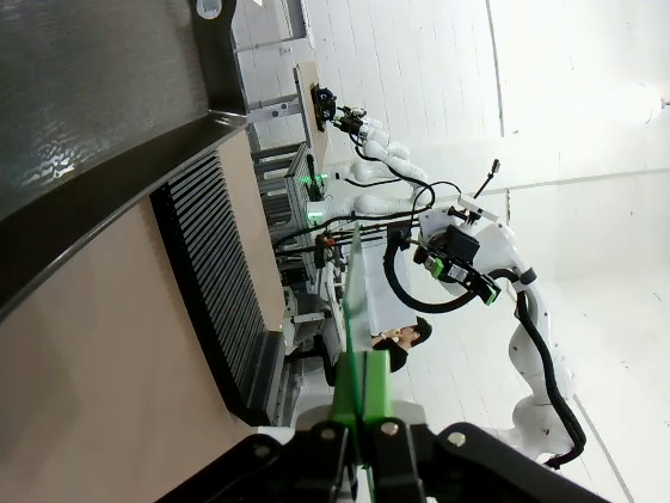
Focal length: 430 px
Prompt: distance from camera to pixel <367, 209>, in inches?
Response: 93.0 in

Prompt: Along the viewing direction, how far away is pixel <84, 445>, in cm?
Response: 23.5 cm

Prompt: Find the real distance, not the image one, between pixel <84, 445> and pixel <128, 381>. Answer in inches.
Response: 3.1 in

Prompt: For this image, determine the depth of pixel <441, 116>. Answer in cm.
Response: 397.8 cm

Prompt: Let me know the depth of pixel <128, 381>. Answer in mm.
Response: 310 mm

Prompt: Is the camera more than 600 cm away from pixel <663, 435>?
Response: No

